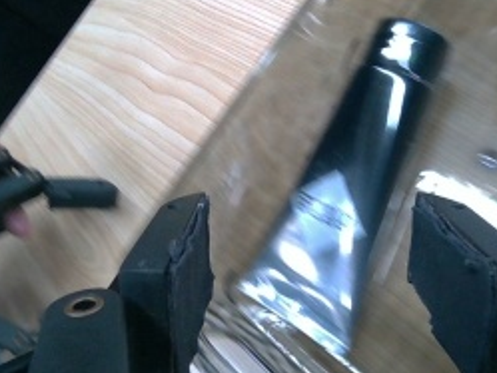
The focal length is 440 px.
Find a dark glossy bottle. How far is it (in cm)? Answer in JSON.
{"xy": [304, 280], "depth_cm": 21.0}
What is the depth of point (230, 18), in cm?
28.7
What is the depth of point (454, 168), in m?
0.201
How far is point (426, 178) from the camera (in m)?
0.205
